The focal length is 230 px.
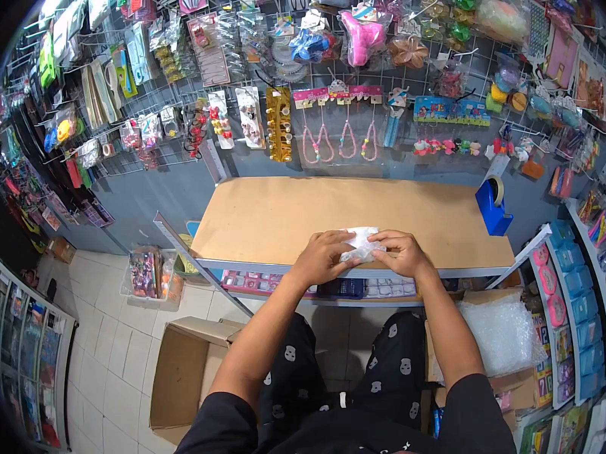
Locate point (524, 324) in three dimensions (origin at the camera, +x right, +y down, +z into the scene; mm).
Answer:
(721, 323, 448)

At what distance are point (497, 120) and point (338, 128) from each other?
0.469 metres

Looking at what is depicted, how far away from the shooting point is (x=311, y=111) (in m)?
0.535

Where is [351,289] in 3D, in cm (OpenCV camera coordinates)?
(14.3, 18.6, 66.6)

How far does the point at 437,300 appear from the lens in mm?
385

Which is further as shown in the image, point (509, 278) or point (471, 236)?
point (509, 278)

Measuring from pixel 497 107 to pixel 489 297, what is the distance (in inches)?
22.75

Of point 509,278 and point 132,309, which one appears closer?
point 509,278

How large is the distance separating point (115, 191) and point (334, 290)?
119.0 cm

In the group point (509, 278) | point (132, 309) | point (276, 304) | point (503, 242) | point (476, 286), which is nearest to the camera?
point (276, 304)

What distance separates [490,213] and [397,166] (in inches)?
12.48

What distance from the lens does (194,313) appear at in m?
1.194

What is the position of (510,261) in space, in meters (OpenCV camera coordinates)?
(0.554, 0.091, 0.435)

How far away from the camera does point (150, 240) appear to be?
1.276m

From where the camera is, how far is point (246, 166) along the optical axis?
0.743 m

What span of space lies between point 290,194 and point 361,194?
197 millimetres

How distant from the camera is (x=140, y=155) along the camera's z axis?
685mm

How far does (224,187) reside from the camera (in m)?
0.690

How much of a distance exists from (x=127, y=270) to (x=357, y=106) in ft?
5.441

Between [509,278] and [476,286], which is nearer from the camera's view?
[476,286]

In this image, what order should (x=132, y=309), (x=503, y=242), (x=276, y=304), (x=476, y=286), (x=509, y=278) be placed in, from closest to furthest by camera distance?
(x=276, y=304)
(x=503, y=242)
(x=476, y=286)
(x=509, y=278)
(x=132, y=309)

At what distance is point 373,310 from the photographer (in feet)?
3.478

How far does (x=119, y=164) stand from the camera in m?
0.776
